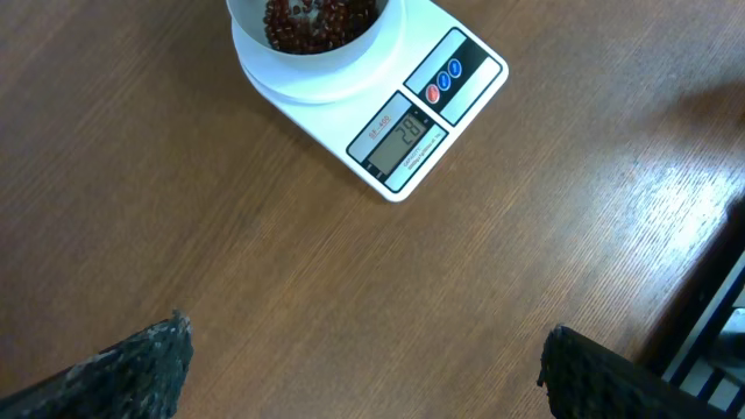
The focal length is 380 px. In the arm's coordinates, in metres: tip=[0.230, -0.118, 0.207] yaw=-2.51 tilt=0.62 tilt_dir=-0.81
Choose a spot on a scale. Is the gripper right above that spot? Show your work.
Scale: pixel (387, 108)
Going straight down, the gripper lands at: (394, 295)
Offset right in the image ≈ -0.006 m
Offset up in the image ≈ 0.151 m
Image right, in the arm's axes = (cos(yaw), sin(yaw)) = (cos(-2.51), sin(-2.51)) = (-0.807, -0.590)
Image up, in the arm's axes = (-sin(yaw), cos(yaw)) = (0.590, -0.807)
Move = offset right × image right + offset up × image up = -0.006 × (-0.807, -0.590) + 0.151 × (0.590, -0.807) = (0.094, -0.118) m
Goal = tip + move = (0.230, -0.118) + (0.094, -0.118) = (0.324, -0.236) m
Distance to move = √(0.094² + (-0.118)²) = 0.151 m
Lined up (within 0.02 m)? 0.151 ≥ 0.02, so no
